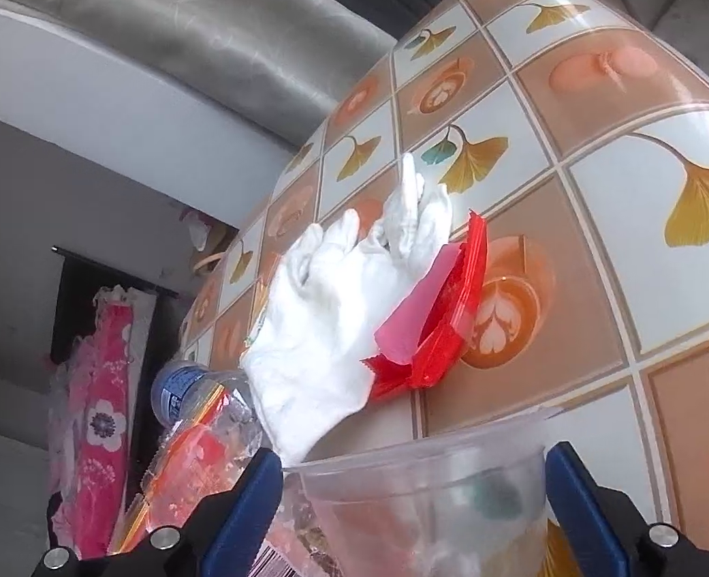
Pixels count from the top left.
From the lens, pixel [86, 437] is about 171.0 centimetres away.
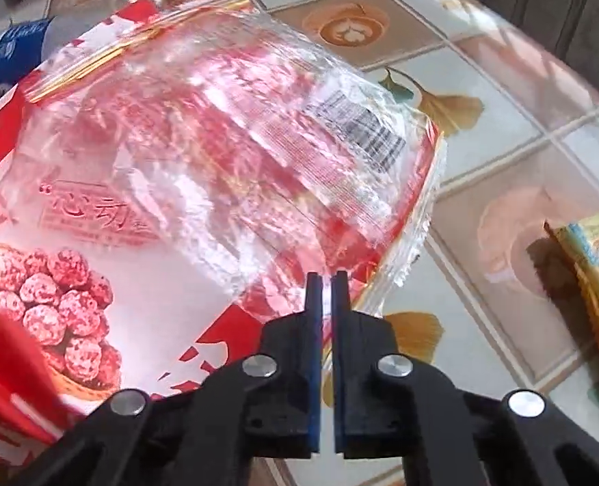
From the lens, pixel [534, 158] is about 18.3 centimetres away.
